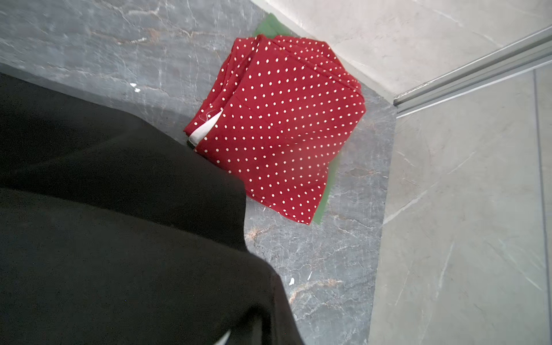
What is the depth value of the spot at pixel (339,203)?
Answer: 0.348 metres
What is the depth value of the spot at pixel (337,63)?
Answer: 0.324 metres
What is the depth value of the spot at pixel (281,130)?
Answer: 0.252 metres
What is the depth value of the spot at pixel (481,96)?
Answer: 0.353 metres
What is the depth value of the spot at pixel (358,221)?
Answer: 0.363 metres
